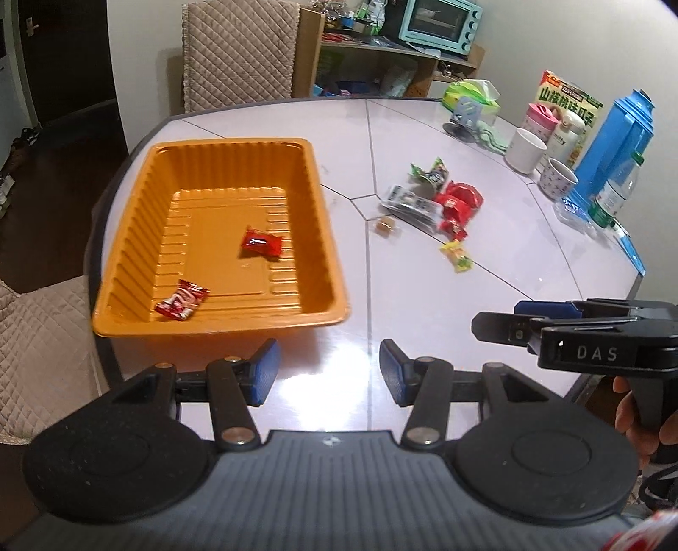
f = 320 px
If I'm looking through this camera, how far away is the spot at (105,179)? Tell me briefly. -> That's 144.3cm.
Could you tell me how far apart the spot at (408,22) and the spot at (104,62) really are? Tell me briefly. -> About 228.6cm apart.
Please report the distance between the lens and the spot at (408,22). Tell me briefly. -> I'd say 101.4cm.
Which is further off, the spot at (283,288) or the spot at (65,255)? Tell me briefly. -> The spot at (65,255), by depth.
